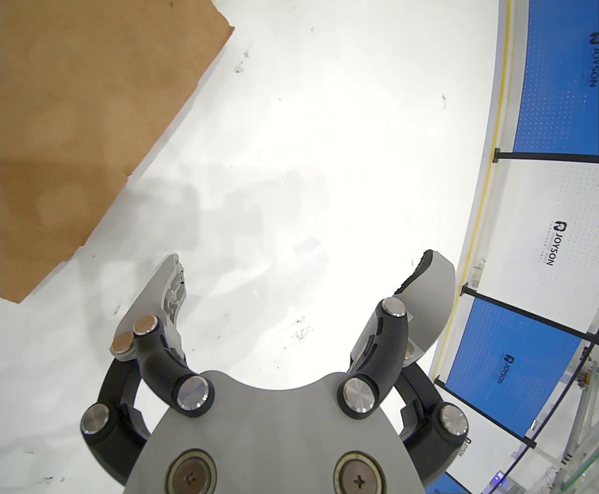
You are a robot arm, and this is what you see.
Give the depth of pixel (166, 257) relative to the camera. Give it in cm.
Roughly 12 cm from the viewpoint.
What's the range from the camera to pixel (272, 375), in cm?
Its depth is about 19 cm.
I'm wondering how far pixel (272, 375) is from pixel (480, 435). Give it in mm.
4073 mm
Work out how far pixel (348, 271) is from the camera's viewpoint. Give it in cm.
21 cm, roughly.
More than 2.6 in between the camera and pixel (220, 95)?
Yep.
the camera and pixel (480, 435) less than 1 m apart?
Nope.
